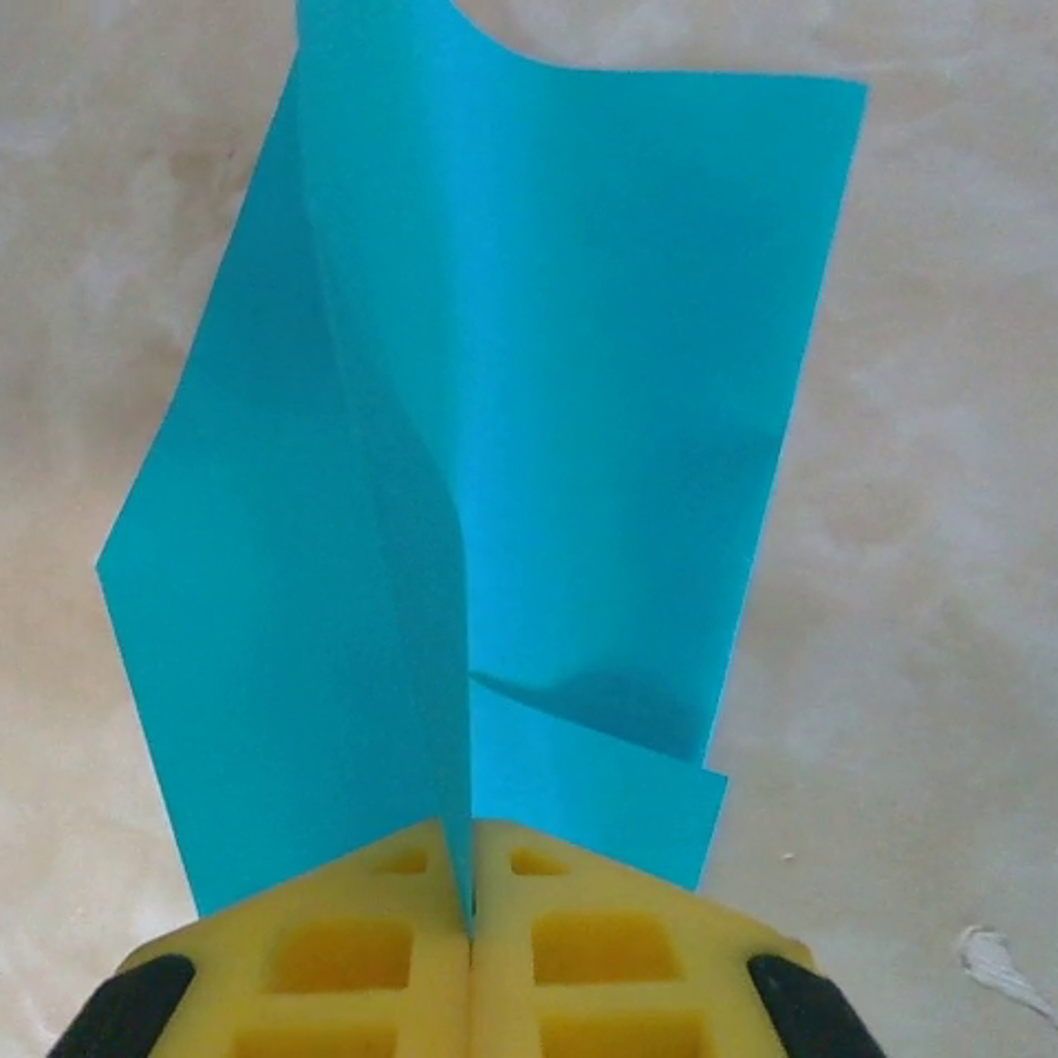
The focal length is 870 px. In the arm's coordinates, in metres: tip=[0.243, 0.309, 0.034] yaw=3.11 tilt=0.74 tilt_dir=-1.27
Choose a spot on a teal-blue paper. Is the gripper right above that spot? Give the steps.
Teal-blue paper: pixel (452, 199)
Spot straight below the gripper: (519, 843)
Error right in the image ≈ -0.006 m
Error up in the image ≈ 0.096 m
Image right, in the arm's axes = (cos(yaw), sin(yaw)) = (cos(3.11), sin(3.11)) = (-1.000, 0.032)
Image up, in the arm's axes = (-sin(yaw), cos(yaw)) = (-0.032, -1.000)
Move = error right · image right + error up · image up = -0.006 · (-1.000, 0.032) + 0.096 · (-0.032, -1.000) = (0.003, -0.096) m
New position = tip + move = (0.243, 0.309) + (0.003, -0.096) = (0.246, 0.213) m
Length of the move = √(0.003² + (-0.096)²) = 0.096 m
Lined up (within 0.02 m)? 0.096 ≥ 0.02, so no
